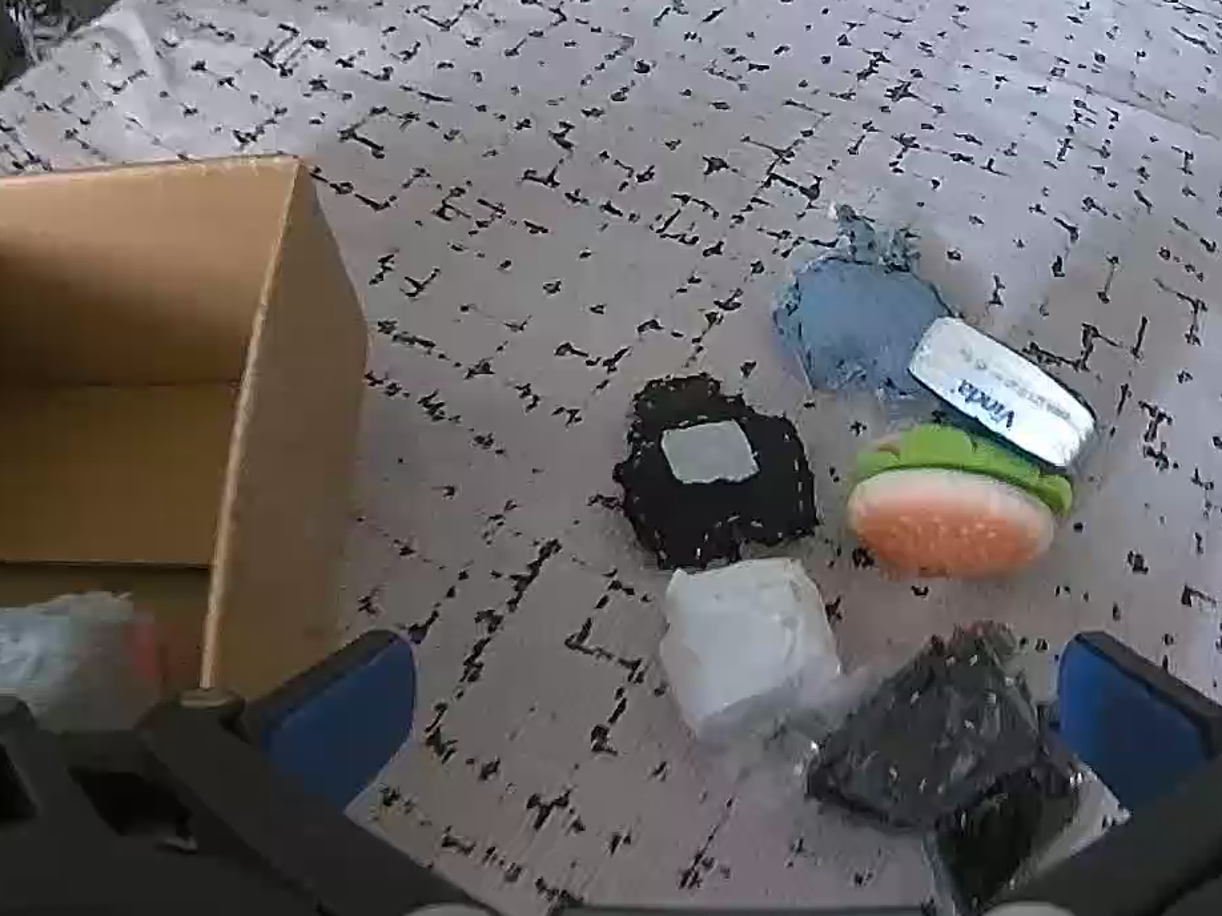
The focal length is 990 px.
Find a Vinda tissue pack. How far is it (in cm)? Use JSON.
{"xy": [1005, 396], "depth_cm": 25.9}
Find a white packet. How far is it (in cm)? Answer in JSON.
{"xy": [752, 649], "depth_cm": 24.0}
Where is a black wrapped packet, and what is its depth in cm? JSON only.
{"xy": [952, 742], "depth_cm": 22.6}
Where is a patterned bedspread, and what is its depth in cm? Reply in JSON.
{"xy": [752, 49], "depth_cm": 44.8}
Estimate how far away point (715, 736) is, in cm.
24.5
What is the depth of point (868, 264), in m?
0.336
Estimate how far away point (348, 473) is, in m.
0.269
